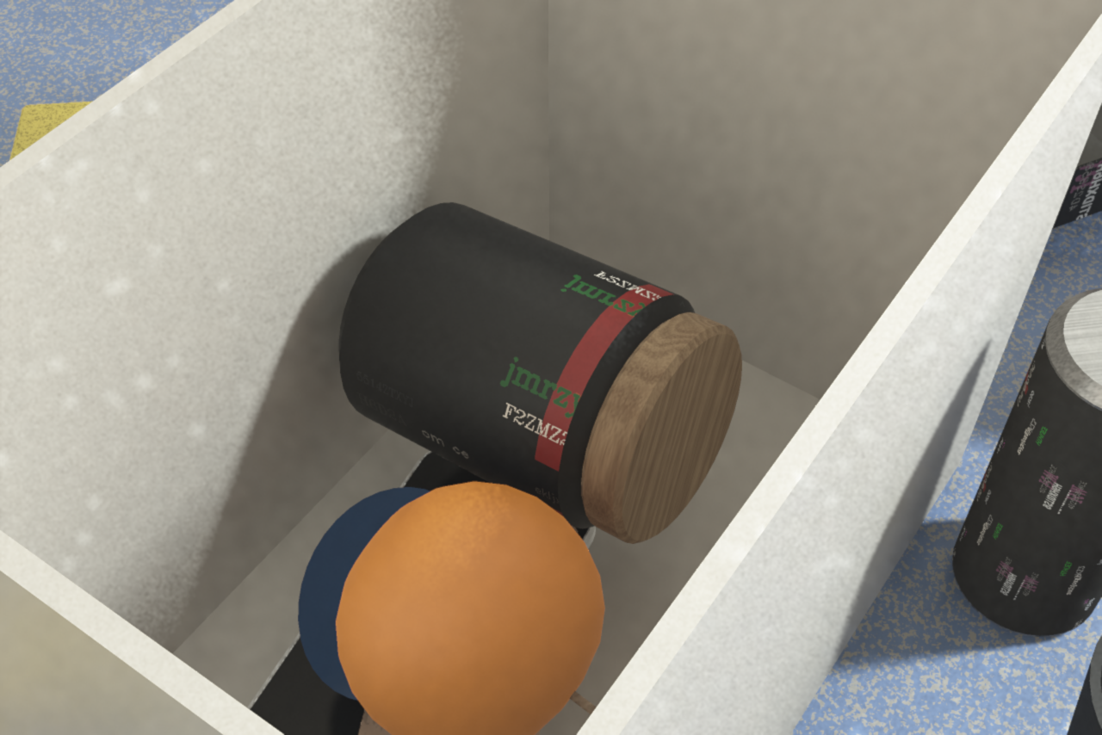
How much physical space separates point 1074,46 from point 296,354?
262mm

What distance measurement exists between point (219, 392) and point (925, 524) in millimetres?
268

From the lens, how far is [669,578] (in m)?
0.504

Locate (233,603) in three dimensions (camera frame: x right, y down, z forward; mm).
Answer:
(-115, 86, 498)

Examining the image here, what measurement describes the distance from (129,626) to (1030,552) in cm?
31.2

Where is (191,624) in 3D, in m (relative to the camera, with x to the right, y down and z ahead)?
(-0.128, 0.091, 0.487)

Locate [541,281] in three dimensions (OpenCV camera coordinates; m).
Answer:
(-0.003, -0.027, 0.425)

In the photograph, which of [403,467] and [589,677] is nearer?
[589,677]

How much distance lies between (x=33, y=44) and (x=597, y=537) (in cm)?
41.8

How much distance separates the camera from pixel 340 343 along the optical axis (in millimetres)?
448

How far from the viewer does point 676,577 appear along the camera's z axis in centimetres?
50.4

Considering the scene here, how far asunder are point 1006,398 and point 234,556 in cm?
31.3

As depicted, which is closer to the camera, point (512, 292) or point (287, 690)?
point (512, 292)

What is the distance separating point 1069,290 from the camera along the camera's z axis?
1.965 feet

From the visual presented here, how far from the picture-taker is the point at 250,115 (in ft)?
1.269

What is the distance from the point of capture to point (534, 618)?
1.122 feet

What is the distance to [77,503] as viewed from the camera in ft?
1.313

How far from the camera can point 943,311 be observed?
32.6cm

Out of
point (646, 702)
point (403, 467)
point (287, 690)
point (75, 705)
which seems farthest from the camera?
point (403, 467)

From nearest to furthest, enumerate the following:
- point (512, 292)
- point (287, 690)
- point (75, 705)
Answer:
point (75, 705)
point (512, 292)
point (287, 690)

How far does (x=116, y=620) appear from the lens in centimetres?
25.0

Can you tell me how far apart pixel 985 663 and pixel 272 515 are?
0.261 meters

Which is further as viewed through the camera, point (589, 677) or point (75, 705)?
point (589, 677)
